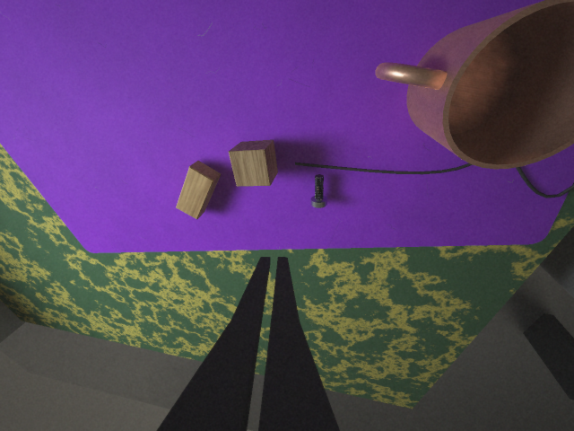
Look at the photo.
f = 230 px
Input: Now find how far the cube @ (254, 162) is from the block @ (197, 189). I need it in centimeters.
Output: Approximately 9.0 cm.
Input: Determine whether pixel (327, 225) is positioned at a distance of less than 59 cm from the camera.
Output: yes
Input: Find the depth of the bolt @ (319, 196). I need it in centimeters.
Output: Depth: 25.5 cm.
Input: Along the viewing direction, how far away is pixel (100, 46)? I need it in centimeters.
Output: Its depth is about 22.6 cm.
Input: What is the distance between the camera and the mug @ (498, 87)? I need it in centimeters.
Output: Somewhere near 18.5 cm.
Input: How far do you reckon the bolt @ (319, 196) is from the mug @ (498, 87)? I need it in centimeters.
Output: Close to 17.3 cm.
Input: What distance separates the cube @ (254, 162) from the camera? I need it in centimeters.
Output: Maybe 22.2 cm.
